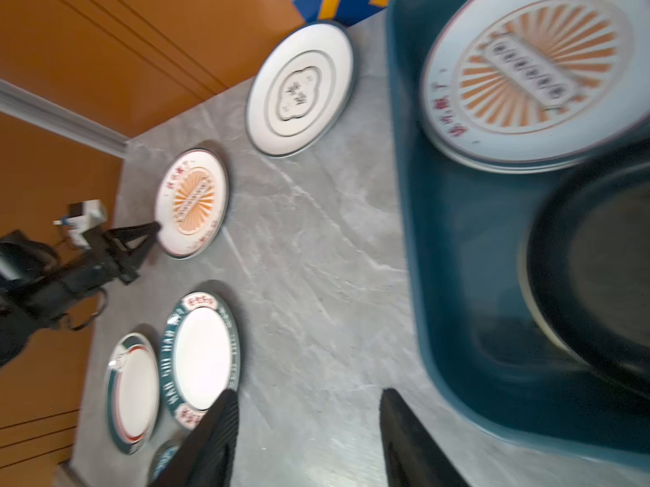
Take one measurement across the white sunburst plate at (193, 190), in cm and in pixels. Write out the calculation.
Physical size ≈ 18.0 cm
Edge pixels: (176, 257), (205, 150)
Size in the image = √((205 - 176)² + (257 - 150)²) = 111 px
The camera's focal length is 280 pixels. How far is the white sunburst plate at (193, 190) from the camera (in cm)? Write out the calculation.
Depth = focal length · physical size / size in the image = 280 · 18.0 / 111 = 45.4 cm
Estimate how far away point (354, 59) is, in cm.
34.0
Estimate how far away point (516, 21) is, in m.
0.241
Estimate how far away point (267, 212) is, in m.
0.399
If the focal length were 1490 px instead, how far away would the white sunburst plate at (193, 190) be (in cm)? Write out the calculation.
Depth = focal length · physical size / size in the image = 1490 · 18.0 / 111 = 241.6 cm
